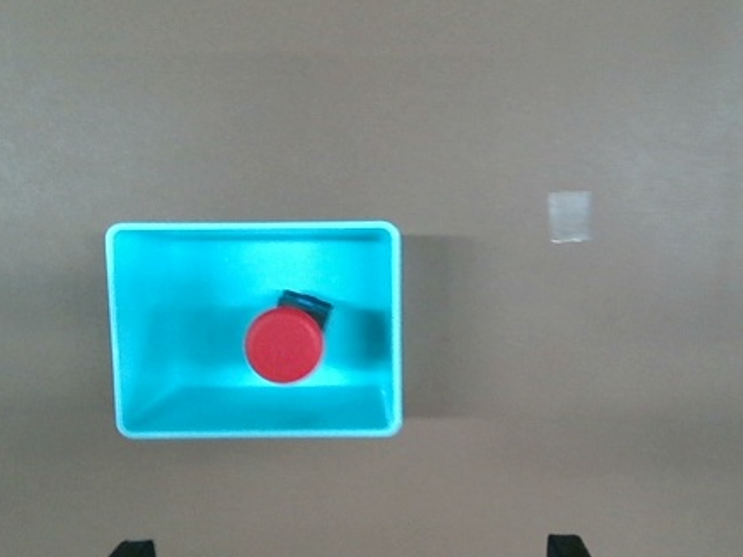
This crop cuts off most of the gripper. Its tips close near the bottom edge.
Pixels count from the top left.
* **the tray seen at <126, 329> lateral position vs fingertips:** Left 5.0 inches
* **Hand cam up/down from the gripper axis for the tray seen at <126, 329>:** Up
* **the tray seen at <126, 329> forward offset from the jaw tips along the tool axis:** 6.9 inches
